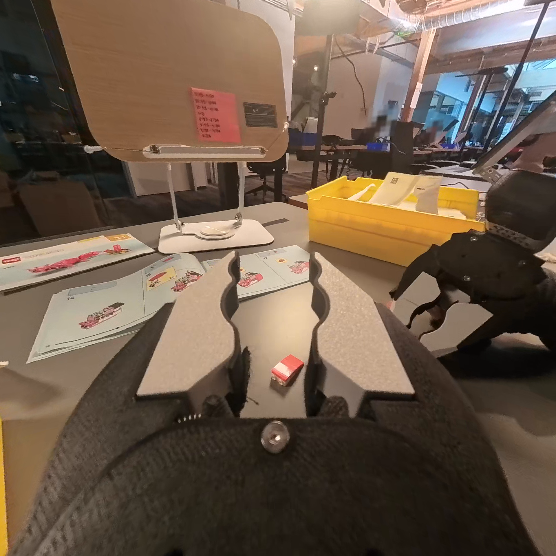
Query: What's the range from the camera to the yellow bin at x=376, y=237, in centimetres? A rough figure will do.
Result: Roughly 42 cm
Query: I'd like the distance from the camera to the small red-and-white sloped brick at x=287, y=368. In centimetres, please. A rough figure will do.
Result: Roughly 21 cm
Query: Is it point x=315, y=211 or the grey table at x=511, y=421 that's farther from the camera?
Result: Point x=315, y=211
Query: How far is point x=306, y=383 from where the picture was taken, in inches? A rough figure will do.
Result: Roughly 8 in
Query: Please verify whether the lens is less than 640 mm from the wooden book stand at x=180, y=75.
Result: Yes
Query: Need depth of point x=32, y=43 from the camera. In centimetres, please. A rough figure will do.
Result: Roughly 268 cm
